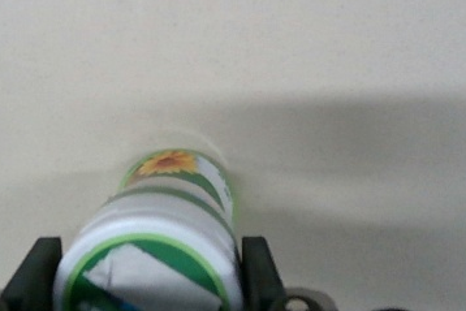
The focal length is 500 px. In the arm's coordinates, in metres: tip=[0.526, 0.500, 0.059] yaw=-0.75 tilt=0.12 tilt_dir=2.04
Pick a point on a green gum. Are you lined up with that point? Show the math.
Green gum: at (151, 290)
Where the gripper would land: (152, 254)
Offset right in the picture ≈ 0.004 m
Offset up in the picture ≈ -0.001 m
Picture right, in the arm's axes = (cos(yaw), sin(yaw)) = (cos(-0.75), sin(-0.75)) = (0.732, -0.682)
Picture up, in the arm's axes = (-sin(yaw), cos(yaw)) = (0.682, 0.732)
Move = offset right × picture right + offset up × picture up = 0.004 × (0.732, -0.682) + (-0.001) × (0.682, 0.732) = (0.002, -0.003) m
New position = tip + move = (0.526, 0.500) + (0.002, -0.003) = (0.528, 0.497) m
Distance to move = √(0.002² + (-0.003)²) = 0.004 m
Lined up (within 0.02 m)? 0.004 < 0.02, so yes
